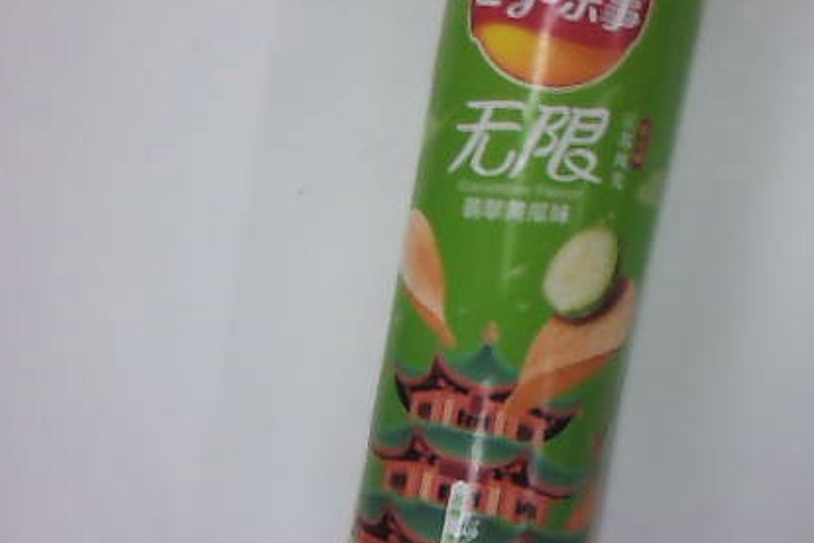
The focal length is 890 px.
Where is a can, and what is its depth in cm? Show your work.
Pixel: (533, 237)
Edges: (406, 229), (644, 273)
Size in pixels = √((644 − 406)² + (273 − 229)²) = 242 px
Physical size ≈ 6.1 cm
Distance = focal length × physical size ÷ size in pixels = 890 × 6.1 ÷ 242 = 22.4 cm
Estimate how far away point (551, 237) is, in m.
0.211
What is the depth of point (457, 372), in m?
0.215
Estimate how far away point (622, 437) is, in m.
0.279
